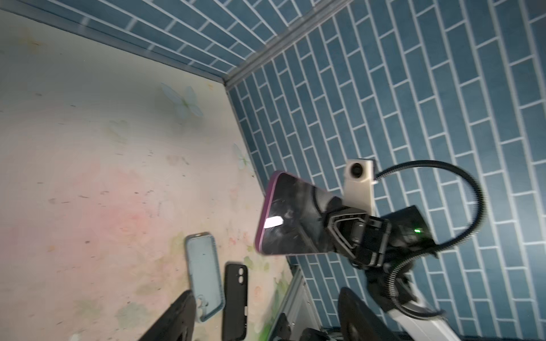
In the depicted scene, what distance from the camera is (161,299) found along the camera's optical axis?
1.057 ft

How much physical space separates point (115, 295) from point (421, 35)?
2.623ft

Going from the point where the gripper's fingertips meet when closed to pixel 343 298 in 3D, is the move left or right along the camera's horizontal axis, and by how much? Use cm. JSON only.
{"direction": "right", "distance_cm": 3.5}

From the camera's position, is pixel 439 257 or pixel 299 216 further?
pixel 439 257

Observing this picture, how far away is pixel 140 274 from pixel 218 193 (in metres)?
0.238

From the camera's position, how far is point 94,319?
0.248m

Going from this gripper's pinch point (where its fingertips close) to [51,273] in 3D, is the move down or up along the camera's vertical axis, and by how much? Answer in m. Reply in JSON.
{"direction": "down", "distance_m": 0.046}

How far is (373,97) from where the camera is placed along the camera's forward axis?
0.543m

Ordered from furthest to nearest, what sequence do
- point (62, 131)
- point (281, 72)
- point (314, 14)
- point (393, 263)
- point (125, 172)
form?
point (281, 72) → point (314, 14) → point (125, 172) → point (62, 131) → point (393, 263)

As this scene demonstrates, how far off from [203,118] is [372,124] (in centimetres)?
48.6

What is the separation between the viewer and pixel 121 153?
32.9cm

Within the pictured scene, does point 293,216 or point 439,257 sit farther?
point 439,257

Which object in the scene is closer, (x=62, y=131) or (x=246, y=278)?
(x=62, y=131)

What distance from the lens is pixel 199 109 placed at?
0.521 metres

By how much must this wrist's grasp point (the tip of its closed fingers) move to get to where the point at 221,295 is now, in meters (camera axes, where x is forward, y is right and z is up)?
(0.330, -0.096, -0.174)

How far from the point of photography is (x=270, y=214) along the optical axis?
157mm

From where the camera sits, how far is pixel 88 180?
0.921 ft

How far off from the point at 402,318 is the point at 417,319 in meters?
0.020

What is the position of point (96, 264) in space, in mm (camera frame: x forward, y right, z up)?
(264, -234, -100)

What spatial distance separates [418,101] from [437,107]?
44mm

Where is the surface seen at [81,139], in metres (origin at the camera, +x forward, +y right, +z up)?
(0.287, -0.276, 0.067)

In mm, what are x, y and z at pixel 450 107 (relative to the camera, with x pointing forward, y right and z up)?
(480, 464, 185)

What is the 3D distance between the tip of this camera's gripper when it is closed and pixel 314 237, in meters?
0.127

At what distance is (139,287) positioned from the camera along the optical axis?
11.77 inches

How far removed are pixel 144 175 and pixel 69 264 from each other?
0.517 feet

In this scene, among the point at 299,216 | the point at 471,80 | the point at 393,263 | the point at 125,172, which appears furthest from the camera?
the point at 471,80

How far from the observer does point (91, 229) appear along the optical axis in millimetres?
270
